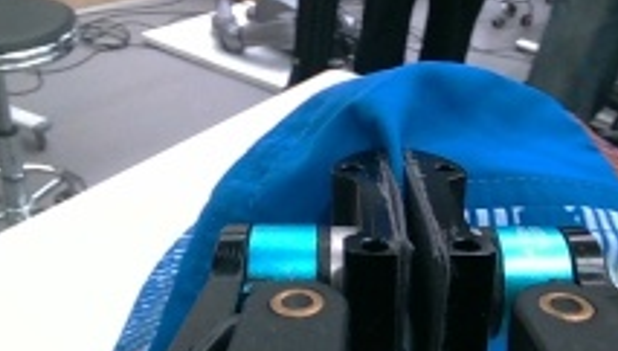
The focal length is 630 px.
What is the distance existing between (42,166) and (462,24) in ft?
3.977

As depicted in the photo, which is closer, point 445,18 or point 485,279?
point 485,279

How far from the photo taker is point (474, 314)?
0.270 feet

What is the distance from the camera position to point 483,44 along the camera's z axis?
3010mm

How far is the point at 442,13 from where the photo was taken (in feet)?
5.790

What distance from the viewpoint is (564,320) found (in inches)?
2.67

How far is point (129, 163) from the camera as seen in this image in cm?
183.2

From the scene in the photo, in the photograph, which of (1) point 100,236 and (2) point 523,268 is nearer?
(2) point 523,268

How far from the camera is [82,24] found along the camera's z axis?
2734mm

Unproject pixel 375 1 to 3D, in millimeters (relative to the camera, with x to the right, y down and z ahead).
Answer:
(195, -503, 1814)

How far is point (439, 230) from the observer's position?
0.286 ft

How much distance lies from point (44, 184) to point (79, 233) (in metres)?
1.160

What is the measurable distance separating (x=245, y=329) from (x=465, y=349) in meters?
0.033

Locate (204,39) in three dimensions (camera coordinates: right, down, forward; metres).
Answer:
(-0.434, -0.572, 2.659)

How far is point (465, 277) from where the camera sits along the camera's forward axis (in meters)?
0.081

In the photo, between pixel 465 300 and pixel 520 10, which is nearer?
pixel 465 300

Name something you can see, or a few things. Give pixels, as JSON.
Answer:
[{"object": "blue cap", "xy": [529, 137]}]

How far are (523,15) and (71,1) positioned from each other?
2.332 metres
